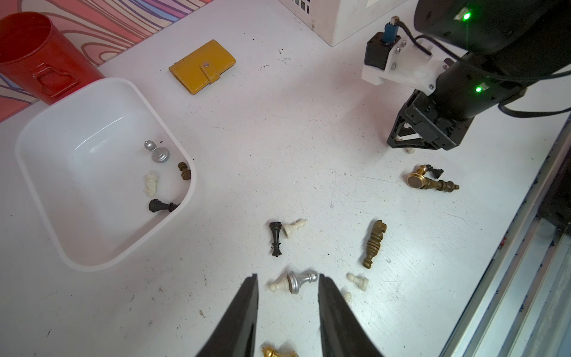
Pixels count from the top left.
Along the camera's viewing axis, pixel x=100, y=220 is twenty-eight centimetres out.
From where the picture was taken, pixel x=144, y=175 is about thirty-one centimetres away.
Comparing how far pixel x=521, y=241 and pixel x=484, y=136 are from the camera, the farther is pixel x=484, y=136.
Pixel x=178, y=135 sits thirty-four centimetres from the camera.
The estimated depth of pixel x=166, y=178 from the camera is thirty-one centimetres.
